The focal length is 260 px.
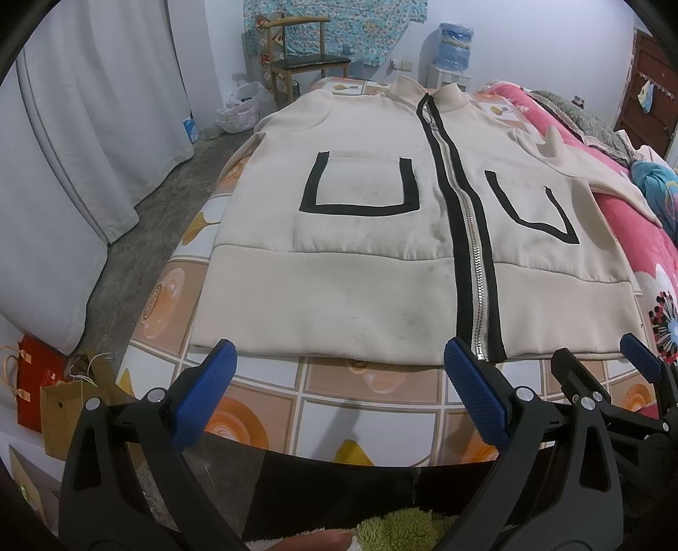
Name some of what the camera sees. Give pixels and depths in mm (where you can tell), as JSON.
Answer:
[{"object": "water bottle", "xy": [456, 40]}, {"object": "tiled-pattern bed sheet", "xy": [373, 381], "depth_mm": 169}, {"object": "floor", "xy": [113, 300]}, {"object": "cream zip-up jacket", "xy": [368, 263], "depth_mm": 213}, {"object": "wooden chair", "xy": [305, 68], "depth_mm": 1095}]

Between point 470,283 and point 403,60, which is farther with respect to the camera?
point 403,60

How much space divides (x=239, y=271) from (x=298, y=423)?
0.13 m

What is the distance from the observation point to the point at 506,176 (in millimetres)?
298

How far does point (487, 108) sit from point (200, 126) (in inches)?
70.21

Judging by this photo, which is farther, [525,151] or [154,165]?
[154,165]

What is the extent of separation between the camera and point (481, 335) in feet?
0.57

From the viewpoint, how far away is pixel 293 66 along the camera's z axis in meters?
1.07

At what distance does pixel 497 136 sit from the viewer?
14.98 inches

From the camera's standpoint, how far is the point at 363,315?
18.7cm

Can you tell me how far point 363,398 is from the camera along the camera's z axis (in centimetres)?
16.3

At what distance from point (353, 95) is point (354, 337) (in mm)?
532

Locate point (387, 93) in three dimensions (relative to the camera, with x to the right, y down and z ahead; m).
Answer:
(0.095, -0.359, 0.434)

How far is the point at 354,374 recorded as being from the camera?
0.17 metres

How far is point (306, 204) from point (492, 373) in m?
0.22

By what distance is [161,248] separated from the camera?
87.9 centimetres

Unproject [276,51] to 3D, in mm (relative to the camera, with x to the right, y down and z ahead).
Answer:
(-464, -1557, 1326)

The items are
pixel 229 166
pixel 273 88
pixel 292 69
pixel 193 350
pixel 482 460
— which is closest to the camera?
pixel 482 460
